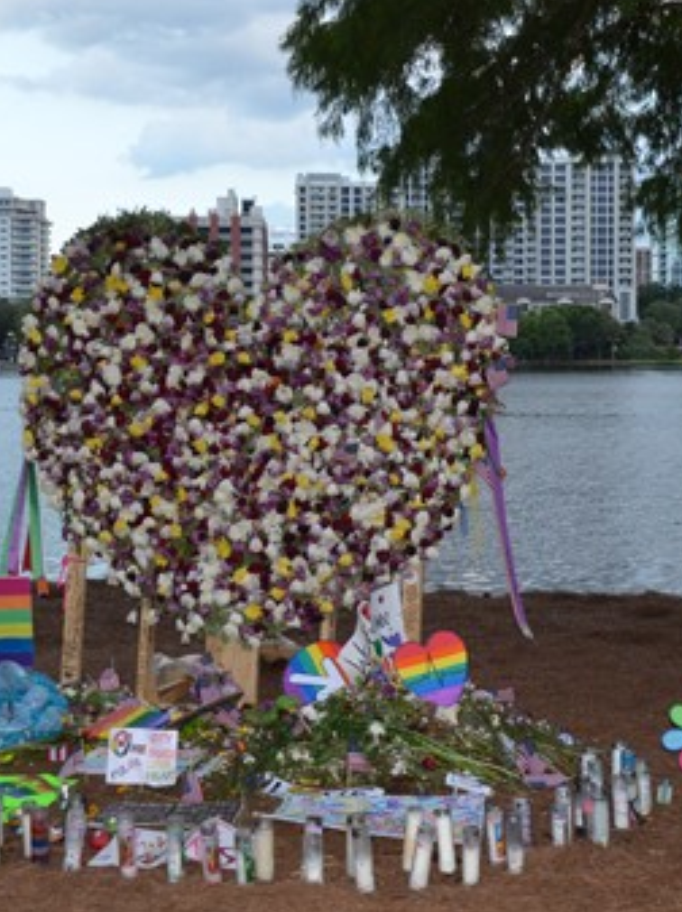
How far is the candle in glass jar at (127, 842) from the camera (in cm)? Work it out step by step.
Endpoints: (125, 814), (129, 878)
Actual span ≈ 22.6 cm
Apparent span = √((129 - 125)² + (878 - 814)²) = 64 px
Focal length ≈ 1520 px
Depth = focal length × actual span / apparent span = 1520 × 22.6 / 64 = 536.8 cm
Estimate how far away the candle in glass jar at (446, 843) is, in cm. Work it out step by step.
Endpoints: (443, 811), (448, 874)
Actual span ≈ 21.8 cm
Apparent span = √((448 - 443)² + (874 - 811)²) = 63 px
Depth = focal length × actual span / apparent span = 1520 × 21.8 / 63 = 526.0 cm
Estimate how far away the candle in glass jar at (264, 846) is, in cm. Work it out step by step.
Endpoints: (262, 817), (264, 883)
Actual span ≈ 22.4 cm
Apparent span = √((264 - 262)² + (883 - 817)²) = 66 px
Depth = focal length × actual span / apparent span = 1520 × 22.4 / 66 = 515.9 cm
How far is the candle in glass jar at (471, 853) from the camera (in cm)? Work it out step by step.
Endpoints: (470, 827), (470, 886)
Actual span ≈ 20.2 cm
Apparent span = 886 - 827 = 59 px
Depth = focal length × actual span / apparent span = 1520 × 20.2 / 59 = 520.4 cm
